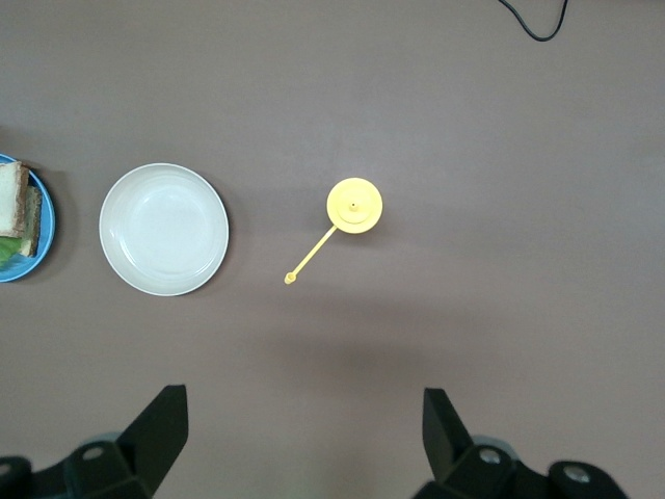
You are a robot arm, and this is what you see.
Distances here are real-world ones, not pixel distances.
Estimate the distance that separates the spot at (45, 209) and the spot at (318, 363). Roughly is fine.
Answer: about 0.49 metres
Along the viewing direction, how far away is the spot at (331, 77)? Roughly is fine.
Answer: about 0.59 metres
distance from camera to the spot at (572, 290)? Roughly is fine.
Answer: about 0.60 metres
